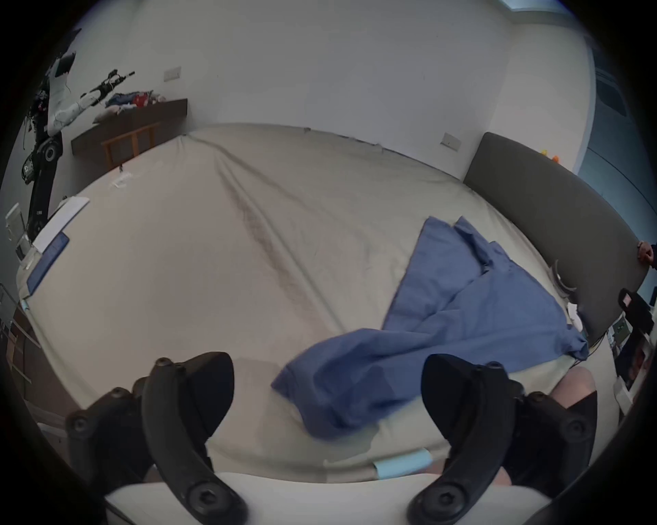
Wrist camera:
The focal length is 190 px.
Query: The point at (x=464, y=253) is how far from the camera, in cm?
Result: 33.3
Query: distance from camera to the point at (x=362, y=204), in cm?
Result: 37.9
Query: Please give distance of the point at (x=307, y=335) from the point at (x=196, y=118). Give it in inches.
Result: 66.0
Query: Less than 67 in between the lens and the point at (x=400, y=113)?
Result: Yes.
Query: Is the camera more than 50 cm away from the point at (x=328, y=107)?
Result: Yes.
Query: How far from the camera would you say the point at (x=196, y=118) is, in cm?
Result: 94.4
